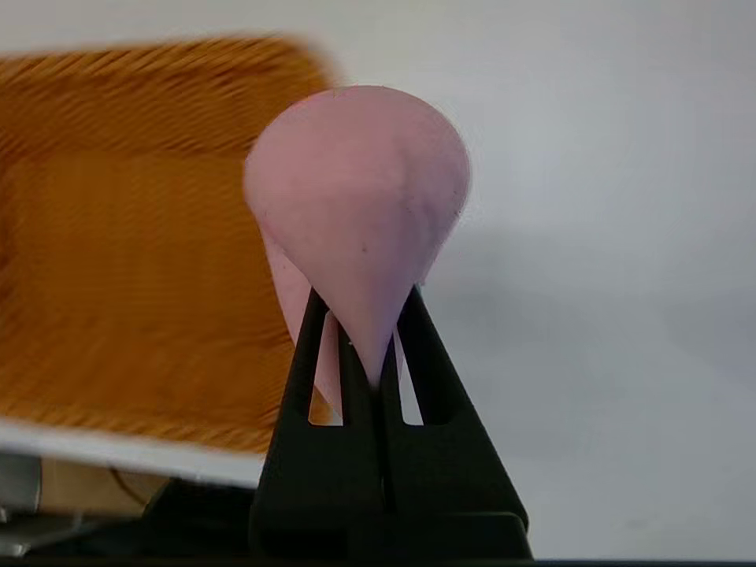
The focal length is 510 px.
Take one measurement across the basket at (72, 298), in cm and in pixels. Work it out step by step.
Physical span ≈ 19.9 cm
Edge pixels: (45, 423), (95, 51)
Span in the image = √((95 − 45)² + (423 − 51)²) = 375 px
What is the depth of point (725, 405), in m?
0.27
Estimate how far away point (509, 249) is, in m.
0.29
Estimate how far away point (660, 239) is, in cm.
27.3
